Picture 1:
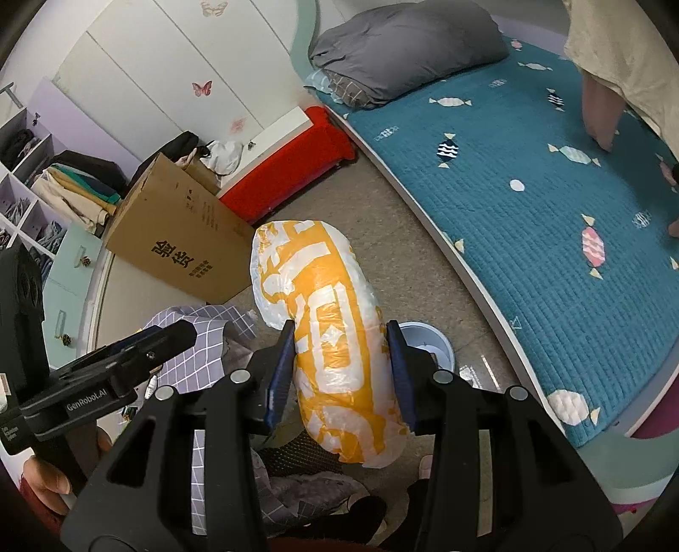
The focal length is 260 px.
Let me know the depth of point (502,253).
19.5 inches.

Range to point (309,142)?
50.6 inches.

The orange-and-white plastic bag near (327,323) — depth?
4.0 inches.

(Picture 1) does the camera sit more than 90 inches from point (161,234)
No.

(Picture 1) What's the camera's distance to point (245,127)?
55.7 inches.

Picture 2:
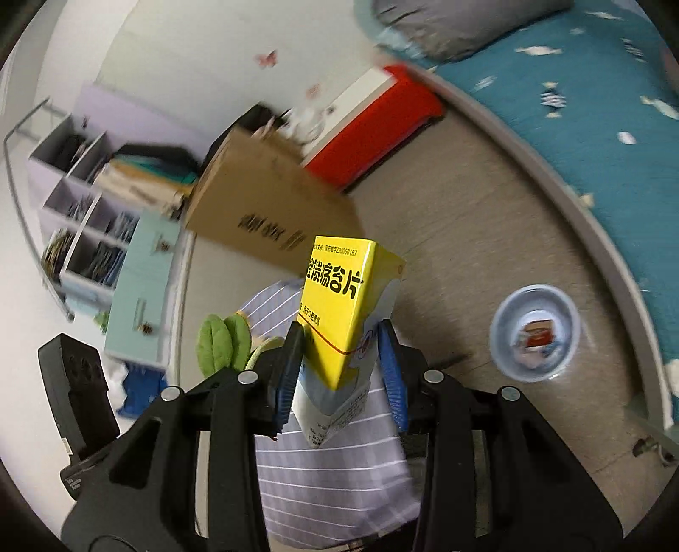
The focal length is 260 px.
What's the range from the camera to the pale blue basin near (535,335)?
25.0 inches.

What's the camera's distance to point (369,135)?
49.5 inches.

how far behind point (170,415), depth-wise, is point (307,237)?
48.9 inches.

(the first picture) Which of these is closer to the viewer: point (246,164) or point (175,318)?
Point (175,318).

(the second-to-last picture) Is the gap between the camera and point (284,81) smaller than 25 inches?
No.

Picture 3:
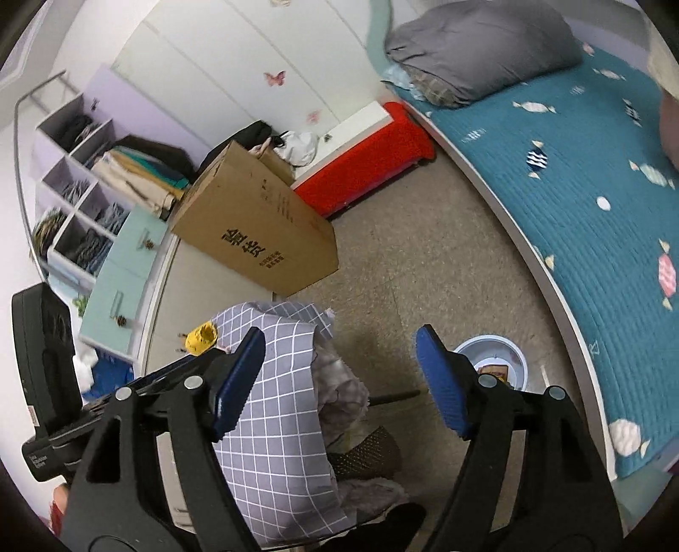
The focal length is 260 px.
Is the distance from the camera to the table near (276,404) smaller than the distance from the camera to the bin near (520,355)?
Yes.

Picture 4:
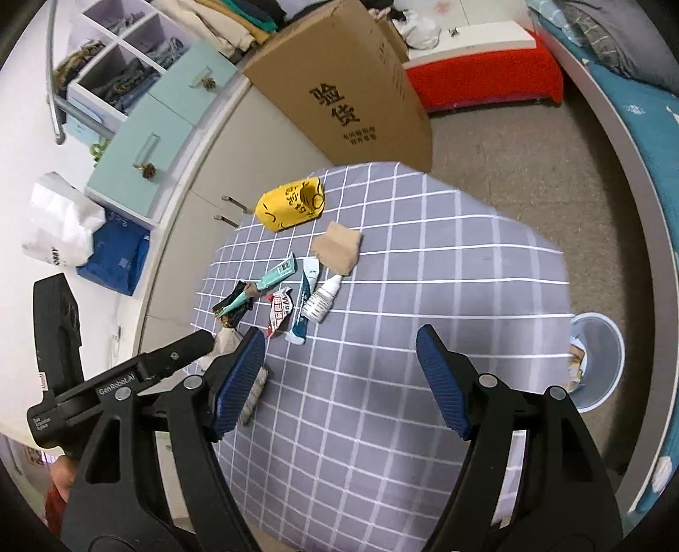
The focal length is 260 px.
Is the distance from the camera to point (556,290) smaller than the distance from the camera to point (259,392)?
Yes.

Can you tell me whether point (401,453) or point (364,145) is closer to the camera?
Point (401,453).

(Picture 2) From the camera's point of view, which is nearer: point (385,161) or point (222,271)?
Point (222,271).

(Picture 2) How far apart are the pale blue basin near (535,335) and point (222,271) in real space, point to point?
51.3 inches.

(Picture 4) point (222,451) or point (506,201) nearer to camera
Point (222,451).

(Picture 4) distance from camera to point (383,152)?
42.2 inches.

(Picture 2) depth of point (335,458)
11.2 inches.

